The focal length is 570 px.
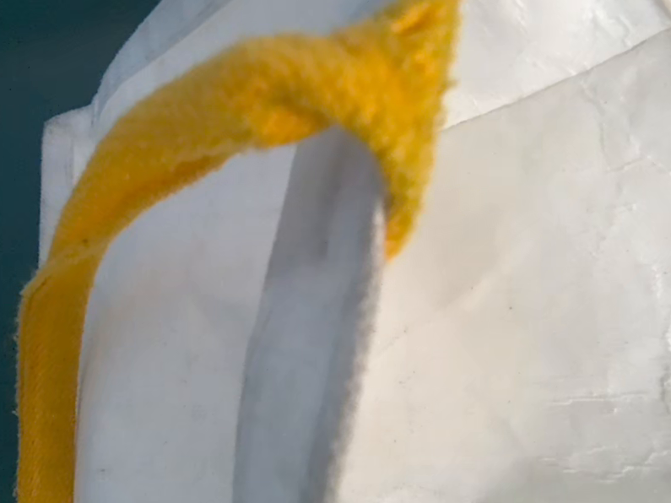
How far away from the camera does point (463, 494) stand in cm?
23.6

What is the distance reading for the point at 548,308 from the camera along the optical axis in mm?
240

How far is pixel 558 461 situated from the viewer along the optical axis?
240mm

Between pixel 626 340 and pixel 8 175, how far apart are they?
0.310 meters

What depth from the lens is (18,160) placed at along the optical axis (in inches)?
11.90

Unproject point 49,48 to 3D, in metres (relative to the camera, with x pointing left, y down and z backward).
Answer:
(0.179, -0.118, -0.329)

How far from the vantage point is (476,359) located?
24.1cm

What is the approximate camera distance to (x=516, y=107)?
0.219 meters

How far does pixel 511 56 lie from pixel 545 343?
10.5cm

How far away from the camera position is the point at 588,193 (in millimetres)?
229

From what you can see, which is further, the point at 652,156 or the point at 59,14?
the point at 59,14

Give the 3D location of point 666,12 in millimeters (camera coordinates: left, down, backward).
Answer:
(-103, -71, -205)

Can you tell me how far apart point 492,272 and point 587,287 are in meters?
0.035

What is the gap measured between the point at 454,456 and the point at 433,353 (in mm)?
40

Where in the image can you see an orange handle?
[67,270]

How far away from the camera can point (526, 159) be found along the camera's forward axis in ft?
0.739

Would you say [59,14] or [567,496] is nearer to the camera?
[567,496]
